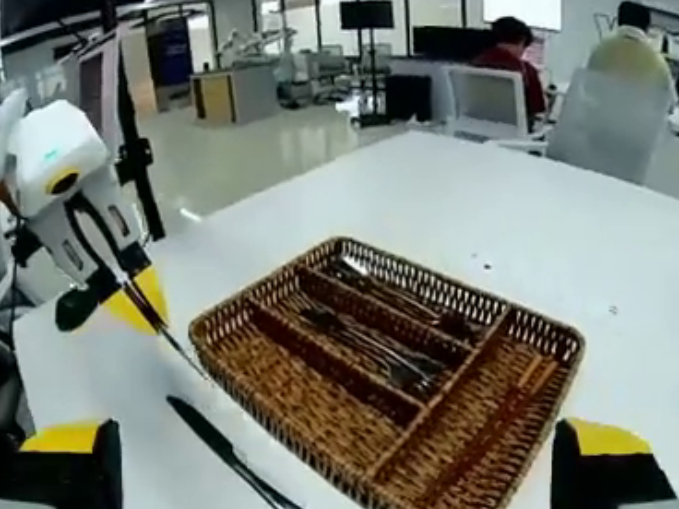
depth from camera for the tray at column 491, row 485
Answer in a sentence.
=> The tray at column 491, row 485 appears at a camera distance of 270 mm.
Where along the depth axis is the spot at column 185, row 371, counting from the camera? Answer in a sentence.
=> The photo places the spot at column 185, row 371 at a depth of 416 mm.
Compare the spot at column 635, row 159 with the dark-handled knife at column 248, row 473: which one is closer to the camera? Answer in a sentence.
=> Depth-wise, of the spot at column 635, row 159 and the dark-handled knife at column 248, row 473, the nearer is the dark-handled knife at column 248, row 473.
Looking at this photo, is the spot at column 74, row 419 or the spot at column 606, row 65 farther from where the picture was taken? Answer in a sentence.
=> Between the spot at column 606, row 65 and the spot at column 74, row 419, the one that lies farther from the camera is the spot at column 606, row 65.
